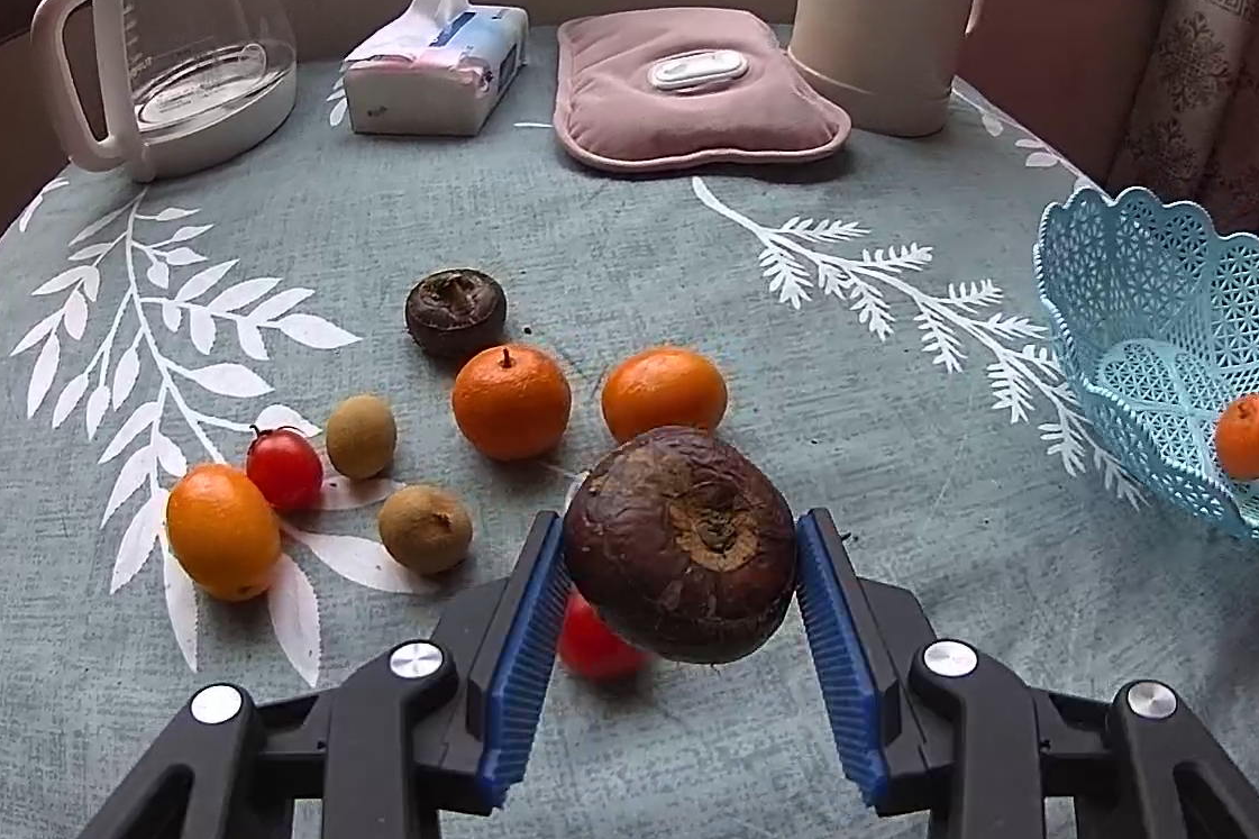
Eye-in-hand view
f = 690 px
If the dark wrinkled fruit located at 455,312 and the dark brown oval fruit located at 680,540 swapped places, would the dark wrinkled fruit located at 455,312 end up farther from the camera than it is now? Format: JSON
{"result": "no"}
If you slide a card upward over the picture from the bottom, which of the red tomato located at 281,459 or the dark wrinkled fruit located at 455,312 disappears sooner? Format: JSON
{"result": "the red tomato"}
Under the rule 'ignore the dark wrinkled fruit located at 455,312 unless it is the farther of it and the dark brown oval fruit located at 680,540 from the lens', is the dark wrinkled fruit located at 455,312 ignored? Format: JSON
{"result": "no"}
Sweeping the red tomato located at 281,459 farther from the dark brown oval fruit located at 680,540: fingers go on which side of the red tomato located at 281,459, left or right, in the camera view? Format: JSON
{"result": "right"}
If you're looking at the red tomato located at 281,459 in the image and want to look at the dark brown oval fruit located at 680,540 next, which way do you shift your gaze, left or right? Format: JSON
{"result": "right"}
